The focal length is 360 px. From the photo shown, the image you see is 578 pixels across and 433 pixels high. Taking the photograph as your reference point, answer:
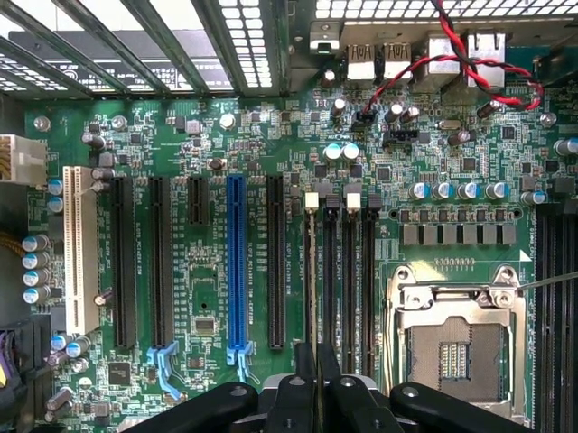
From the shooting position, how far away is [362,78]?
17.4 centimetres

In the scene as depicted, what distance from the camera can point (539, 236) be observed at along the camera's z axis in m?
0.190

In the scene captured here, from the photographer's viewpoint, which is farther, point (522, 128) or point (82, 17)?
point (522, 128)

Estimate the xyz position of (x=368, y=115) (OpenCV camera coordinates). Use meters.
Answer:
(0.039, -0.052, 0.174)

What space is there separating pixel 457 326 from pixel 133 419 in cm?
18.5

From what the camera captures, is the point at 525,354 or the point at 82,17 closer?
the point at 82,17

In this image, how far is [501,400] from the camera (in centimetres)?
19.0

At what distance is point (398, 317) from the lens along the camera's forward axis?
189mm

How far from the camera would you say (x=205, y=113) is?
0.191 metres

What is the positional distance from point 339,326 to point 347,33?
14.6 cm

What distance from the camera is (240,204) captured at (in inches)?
7.38

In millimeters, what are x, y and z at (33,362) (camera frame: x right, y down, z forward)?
(-131, 73, 181)

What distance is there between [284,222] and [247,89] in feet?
0.233

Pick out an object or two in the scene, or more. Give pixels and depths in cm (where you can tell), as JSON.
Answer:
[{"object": "metal CPU socket", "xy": [456, 347], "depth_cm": 19.1}, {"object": "ram", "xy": [313, 280]}]

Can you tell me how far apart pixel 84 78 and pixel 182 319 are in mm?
143

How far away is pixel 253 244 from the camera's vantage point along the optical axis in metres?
0.192

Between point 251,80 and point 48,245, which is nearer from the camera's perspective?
point 251,80

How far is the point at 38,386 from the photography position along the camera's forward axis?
0.186 meters
